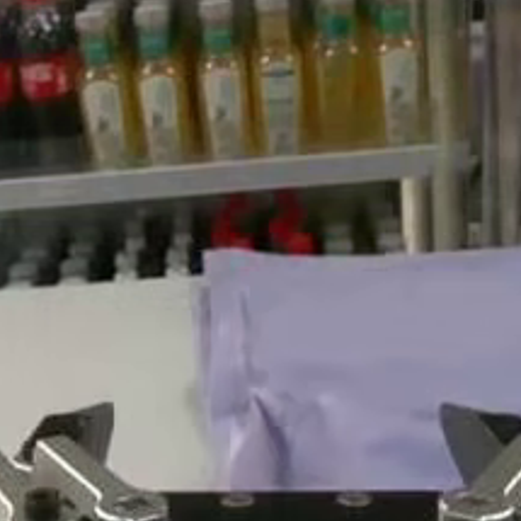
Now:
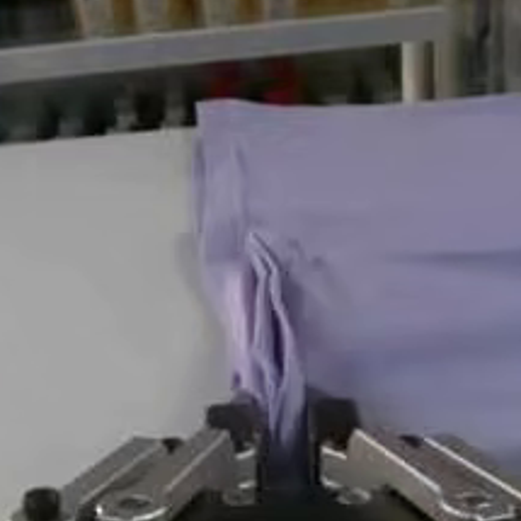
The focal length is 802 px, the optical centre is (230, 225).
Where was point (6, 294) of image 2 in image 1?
[20, 435]
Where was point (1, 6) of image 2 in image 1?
[20, 138]
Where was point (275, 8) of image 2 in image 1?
[279, 144]
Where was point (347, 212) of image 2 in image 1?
[340, 360]
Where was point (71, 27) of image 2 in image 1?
[86, 159]
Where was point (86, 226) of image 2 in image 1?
[96, 368]
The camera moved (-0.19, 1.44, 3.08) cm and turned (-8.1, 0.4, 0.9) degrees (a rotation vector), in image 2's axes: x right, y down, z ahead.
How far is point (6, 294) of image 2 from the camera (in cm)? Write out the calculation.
In image 1: (20, 435)
Lens distortion: small
Without the rotation = (20, 435) rotated by (8.1, -0.4, -0.9) degrees = (22, 321)
Parallax in y = 321 - 294 = 27 px
Pixels from centre = 321 - 225 = 96 px
Depth = (focal length * move down - pixels from centre * move ahead) / parallax = (802 * 1.44 - 96 * 3.08) / 27 = (1154.88 - 295.68) / 27 = 859.2 / 27 = 31.8 cm
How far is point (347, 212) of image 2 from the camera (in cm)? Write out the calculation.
In image 1: (340, 360)
Lens distortion: small
Without the rotation = (340, 360) rotated by (8.1, -0.4, -0.9) degrees = (334, 244)
Parallax in y = 244 - 212 = 32 px
Pixels from centre = 244 - 225 = 19 px
Depth = (focal length * move down - pixels from centre * move ahead) / parallax = (802 * 1.44 - 19 * 3.08) / 32 = (1154.88 - 58.52) / 32 = 1096.36 / 32 = 34.3 cm
